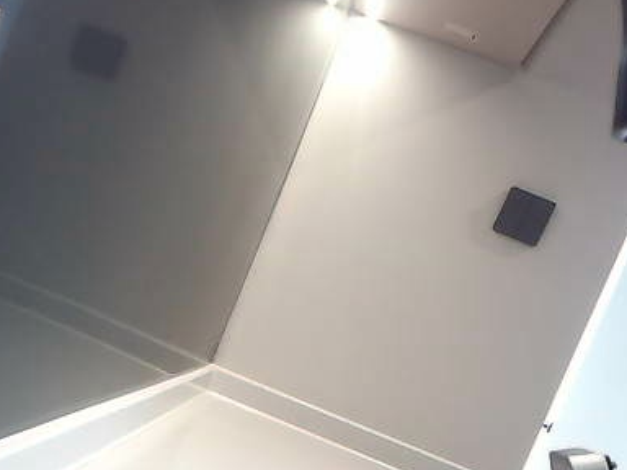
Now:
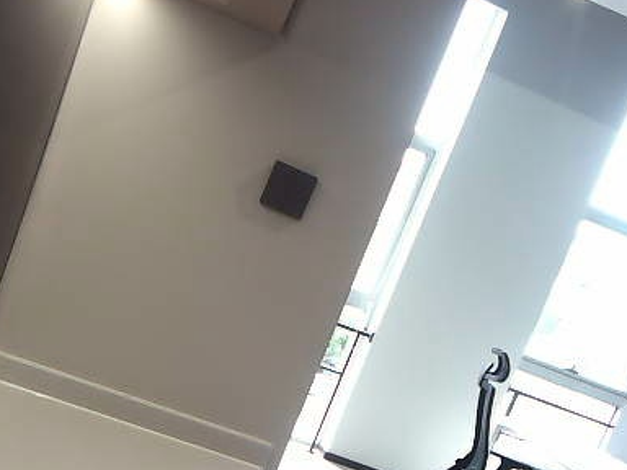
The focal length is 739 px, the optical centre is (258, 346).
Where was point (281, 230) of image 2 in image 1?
[515, 257]
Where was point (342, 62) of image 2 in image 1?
[582, 90]
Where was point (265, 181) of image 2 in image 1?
[499, 208]
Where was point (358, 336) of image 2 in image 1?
hidden
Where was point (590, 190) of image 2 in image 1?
out of view
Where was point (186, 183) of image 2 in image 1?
[419, 211]
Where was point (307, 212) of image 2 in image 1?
[543, 239]
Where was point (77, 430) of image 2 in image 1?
[306, 447]
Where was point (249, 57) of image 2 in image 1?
[486, 90]
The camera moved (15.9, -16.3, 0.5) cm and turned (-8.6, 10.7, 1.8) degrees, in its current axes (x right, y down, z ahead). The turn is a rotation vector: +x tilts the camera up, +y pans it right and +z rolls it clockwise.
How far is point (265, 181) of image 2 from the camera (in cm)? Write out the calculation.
In image 1: (499, 208)
Lens distortion: small
Corrected for the turn = (499, 208) rotated by (8.6, -10.7, -1.8) degrees = (354, 92)
Disparity in x = 354 - 265 = 89 px
Pixels from centre = 354 - 258 = 96 px
Depth = (focal length * move right - pixels from centre * move ahead) / disparity = (739 * 15.9 - 96 * 0.5) / 89 = (11750.1 - 48) / 89 = 11702.1 / 89 = 131.5 cm
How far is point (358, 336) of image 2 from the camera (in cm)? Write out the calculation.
In image 1: hidden, so can't triangulate
Depth ~ 429.7 cm
